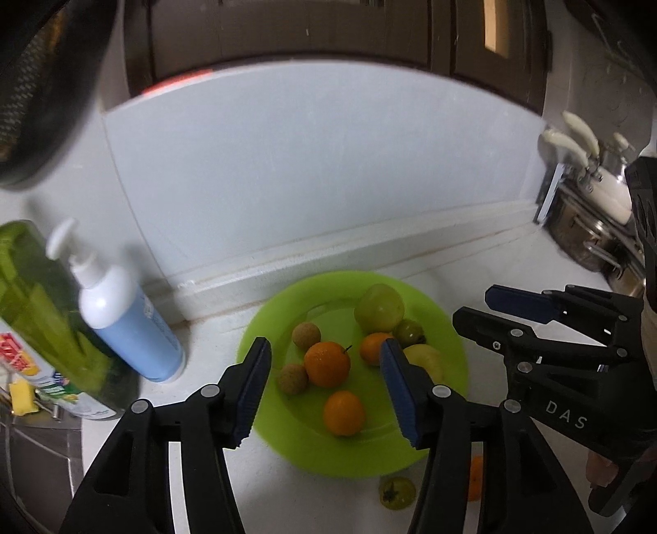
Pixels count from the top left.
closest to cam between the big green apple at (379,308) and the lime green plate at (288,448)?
The lime green plate.
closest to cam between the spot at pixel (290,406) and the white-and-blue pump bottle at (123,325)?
The white-and-blue pump bottle at (123,325).
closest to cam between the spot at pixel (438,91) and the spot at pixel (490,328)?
The spot at pixel (490,328).
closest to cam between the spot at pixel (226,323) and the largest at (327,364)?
The largest at (327,364).
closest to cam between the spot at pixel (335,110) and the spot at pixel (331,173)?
The spot at pixel (335,110).
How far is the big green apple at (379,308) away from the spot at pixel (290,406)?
11.9 cm.
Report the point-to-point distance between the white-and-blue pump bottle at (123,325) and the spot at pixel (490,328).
24.6 cm.
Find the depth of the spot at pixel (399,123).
21.7 cm.
